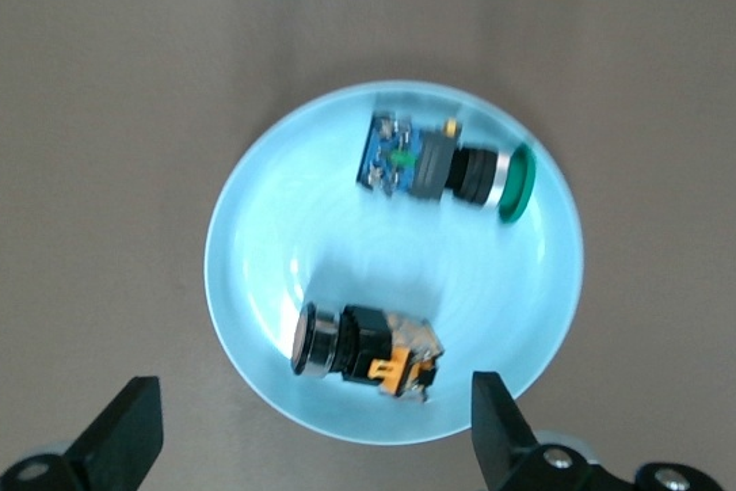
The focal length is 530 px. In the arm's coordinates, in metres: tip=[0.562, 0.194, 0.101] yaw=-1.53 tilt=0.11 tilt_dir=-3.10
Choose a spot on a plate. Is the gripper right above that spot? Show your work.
Plate: pixel (308, 248)
Going straight down, the gripper lands at: (332, 264)
Gap right in the picture ≈ -0.012 m
Gap up in the picture ≈ 0.008 m
Picture right, in the arm's axes = (cos(yaw), sin(yaw)) = (cos(-1.53), sin(-1.53)) = (0.041, -0.999)
Picture up, in the arm's axes = (-sin(yaw), cos(yaw)) = (0.999, 0.041)
Move = gap right × picture right + gap up × picture up = -0.012 × (0.041, -0.999) + 0.008 × (0.999, 0.041) = (0.008, 0.012) m
New position = tip + move = (0.562, 0.194) + (0.008, 0.012) = (0.570, 0.206) m
Distance to move = √(0.008² + 0.012²) = 0.014 m
Lined up (within 0.02 m)? 0.014 < 0.02, so yes
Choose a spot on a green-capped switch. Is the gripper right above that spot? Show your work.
Green-capped switch: pixel (446, 167)
Going straight down, the gripper lands at: (332, 264)
Gap right in the picture ≈ 0.053 m
Gap up in the picture ≈ 0.055 m
Picture right, in the arm's axes = (cos(yaw), sin(yaw)) = (cos(-1.53), sin(-1.53)) = (0.041, -0.999)
Picture up, in the arm's axes = (-sin(yaw), cos(yaw)) = (0.999, 0.041)
Move = gap right × picture right + gap up × picture up = 0.053 × (0.041, -0.999) + 0.055 × (0.999, 0.041) = (0.057, -0.051) m
New position = tip + move = (0.562, 0.194) + (0.057, -0.051) = (0.619, 0.143) m
Distance to move = √(0.057² + (-0.051)²) = 0.076 m
Lined up (within 0.02 m)? 0.076 ≥ 0.02, so no
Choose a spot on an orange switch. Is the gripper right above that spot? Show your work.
Orange switch: pixel (366, 349)
Going straight down, the gripper lands at: (332, 264)
Gap right in the picture ≈ 0.017 m
Gap up in the picture ≈ -0.029 m
Picture right, in the arm's axes = (cos(yaw), sin(yaw)) = (cos(-1.53), sin(-1.53)) = (0.041, -0.999)
Picture up, in the arm's axes = (-sin(yaw), cos(yaw)) = (0.999, 0.041)
Move = gap right × picture right + gap up × picture up = 0.017 × (0.041, -0.999) + (-0.029) × (0.999, 0.041) = (-0.028, -0.018) m
New position = tip + move = (0.562, 0.194) + (-0.028, -0.018) = (0.534, 0.176) m
Distance to move = √((-0.028)² + (-0.018)²) = 0.033 m
Lined up (within 0.02 m)? 0.033 ≥ 0.02, so no
